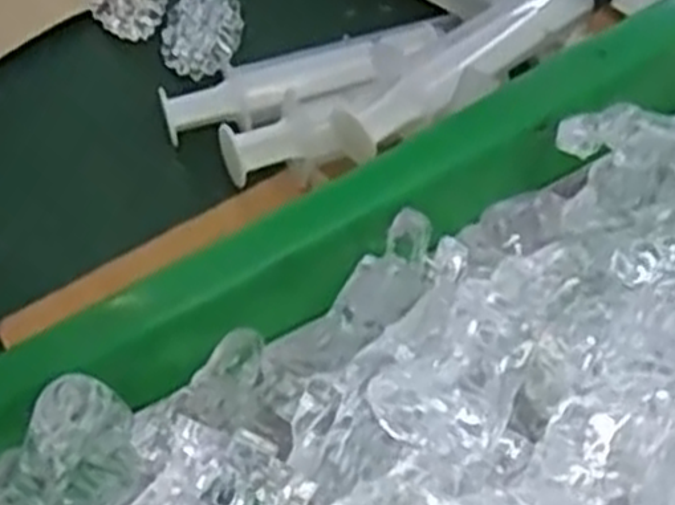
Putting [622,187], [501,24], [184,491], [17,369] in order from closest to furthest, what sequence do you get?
[184,491], [17,369], [622,187], [501,24]

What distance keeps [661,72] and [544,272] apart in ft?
0.242

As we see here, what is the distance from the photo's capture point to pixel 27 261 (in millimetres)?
365

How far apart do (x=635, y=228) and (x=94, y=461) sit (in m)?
0.145

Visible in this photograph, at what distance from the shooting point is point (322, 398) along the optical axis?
0.249m

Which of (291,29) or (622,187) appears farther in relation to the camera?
(291,29)

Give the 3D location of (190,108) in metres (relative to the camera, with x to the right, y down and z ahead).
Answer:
(-0.051, -0.050, 0.356)

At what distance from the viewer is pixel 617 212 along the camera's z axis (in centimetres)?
26.0

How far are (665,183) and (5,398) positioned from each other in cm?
16.9

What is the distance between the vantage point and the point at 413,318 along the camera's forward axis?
0.820 ft

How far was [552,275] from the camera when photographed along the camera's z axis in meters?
0.251

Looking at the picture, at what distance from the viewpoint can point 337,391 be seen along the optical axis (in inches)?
9.81

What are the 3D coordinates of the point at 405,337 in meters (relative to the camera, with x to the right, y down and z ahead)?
(0.016, 0.021, 0.249)

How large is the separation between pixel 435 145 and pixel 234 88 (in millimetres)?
115

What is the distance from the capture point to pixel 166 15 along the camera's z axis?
0.382 m

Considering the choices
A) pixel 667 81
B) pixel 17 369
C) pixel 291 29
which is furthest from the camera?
pixel 291 29

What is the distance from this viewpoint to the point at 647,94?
0.285 metres

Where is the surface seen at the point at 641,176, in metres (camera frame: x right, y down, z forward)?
(0.075, -0.018, 0.259)

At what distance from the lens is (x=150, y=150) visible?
0.368 metres

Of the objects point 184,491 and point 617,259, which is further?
point 617,259
